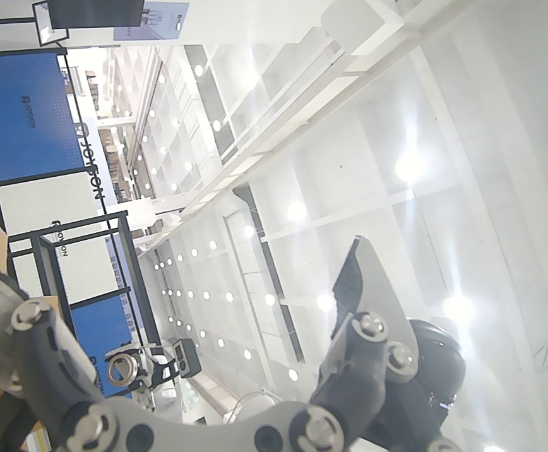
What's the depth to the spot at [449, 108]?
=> I'd say 3211 mm.
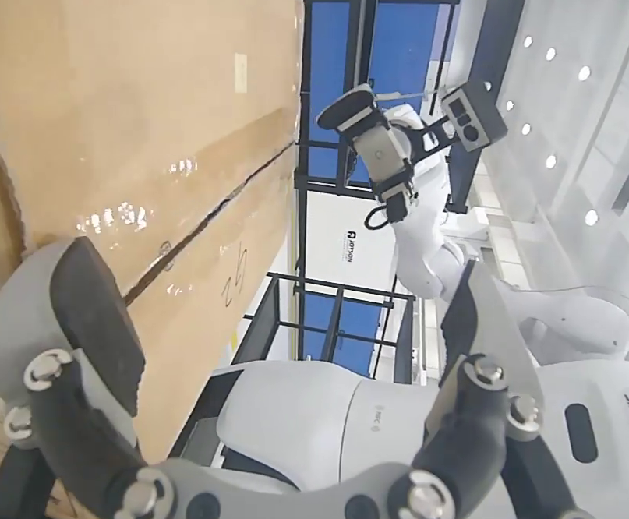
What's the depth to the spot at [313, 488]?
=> I'd say 471 mm.
